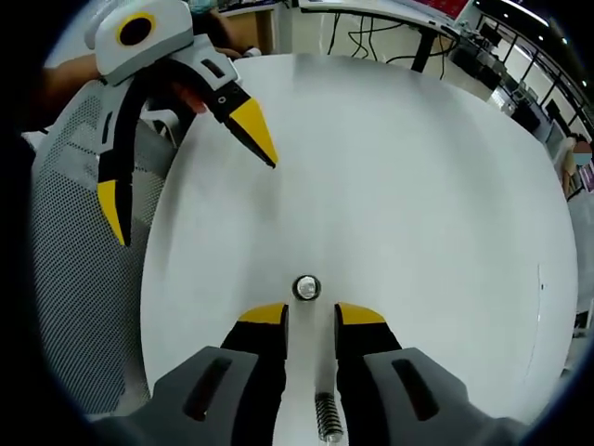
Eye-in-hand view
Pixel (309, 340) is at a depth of 13 cm.
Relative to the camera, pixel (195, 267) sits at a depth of 15 cm.
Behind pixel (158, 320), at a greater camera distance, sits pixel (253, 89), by 12 cm.
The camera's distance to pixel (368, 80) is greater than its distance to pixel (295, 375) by 14 cm.
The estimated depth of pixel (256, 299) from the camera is 14 cm.
